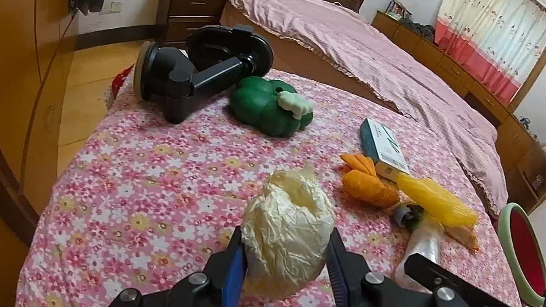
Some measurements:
I'm about to grab the green pumpkin-shaped toy at column 269, row 105. How wide is it? 86 mm
I need to know which of the pink cover at column 151, row 195 and the green pumpkin-shaped toy at column 269, row 105 is farther from the camera. The green pumpkin-shaped toy
